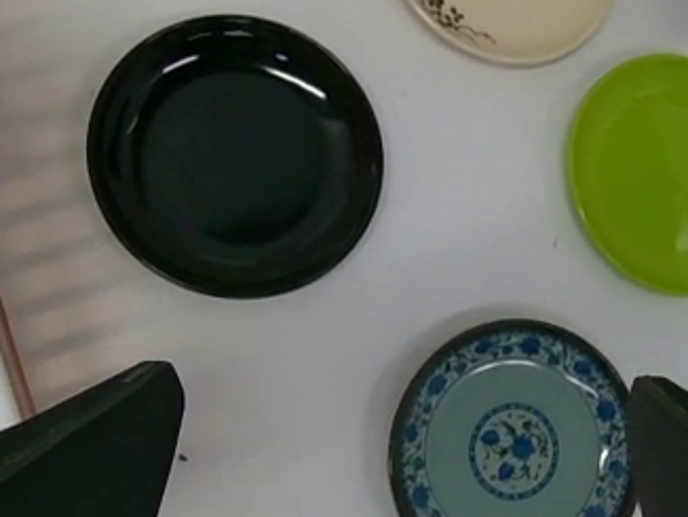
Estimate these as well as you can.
Question: Turned upside down by a half turn, would the image show the green plate located at <674, 157> in its right half?
Answer: No.

Question: Counting pixel columns from the left edge, does the patterned plate located at <509, 463> come after the middle column?
Answer: Yes.

